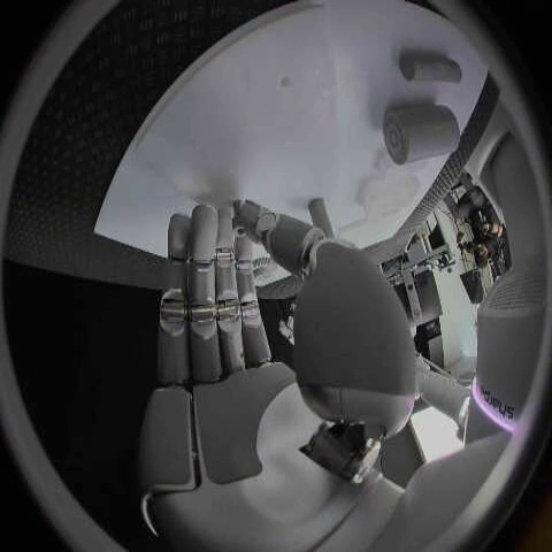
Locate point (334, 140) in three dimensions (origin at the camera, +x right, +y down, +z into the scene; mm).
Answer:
(46, -79, 93)

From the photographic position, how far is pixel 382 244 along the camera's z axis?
38.4 cm

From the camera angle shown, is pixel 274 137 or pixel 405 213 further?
pixel 405 213

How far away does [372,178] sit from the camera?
0.441 feet

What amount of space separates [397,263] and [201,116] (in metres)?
1.472

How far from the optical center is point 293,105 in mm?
67

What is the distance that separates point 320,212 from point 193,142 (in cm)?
11.1

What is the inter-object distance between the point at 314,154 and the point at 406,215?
0.893 ft

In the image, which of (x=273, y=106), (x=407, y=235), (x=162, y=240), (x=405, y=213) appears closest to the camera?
(x=273, y=106)

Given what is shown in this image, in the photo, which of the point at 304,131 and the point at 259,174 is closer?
the point at 304,131

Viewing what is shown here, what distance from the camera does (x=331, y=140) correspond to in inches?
3.63

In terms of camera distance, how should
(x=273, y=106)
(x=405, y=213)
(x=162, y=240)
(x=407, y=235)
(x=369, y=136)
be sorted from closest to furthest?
(x=273, y=106) < (x=369, y=136) < (x=162, y=240) < (x=405, y=213) < (x=407, y=235)

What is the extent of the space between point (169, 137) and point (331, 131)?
0.341ft

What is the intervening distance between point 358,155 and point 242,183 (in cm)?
10.2

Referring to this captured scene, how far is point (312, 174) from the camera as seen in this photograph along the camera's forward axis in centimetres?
11.9

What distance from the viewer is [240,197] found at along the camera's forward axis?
12.4cm

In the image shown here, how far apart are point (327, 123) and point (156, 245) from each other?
19.4 centimetres

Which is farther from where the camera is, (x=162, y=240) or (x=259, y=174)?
(x=162, y=240)

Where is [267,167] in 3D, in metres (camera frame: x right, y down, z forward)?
(-0.003, -0.064, 0.104)

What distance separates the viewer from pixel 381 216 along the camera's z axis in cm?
21.0

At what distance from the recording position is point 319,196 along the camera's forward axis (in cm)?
14.7

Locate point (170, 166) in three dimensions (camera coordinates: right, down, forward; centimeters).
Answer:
(-6.7, -5.8, 8.0)

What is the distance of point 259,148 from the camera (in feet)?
0.293
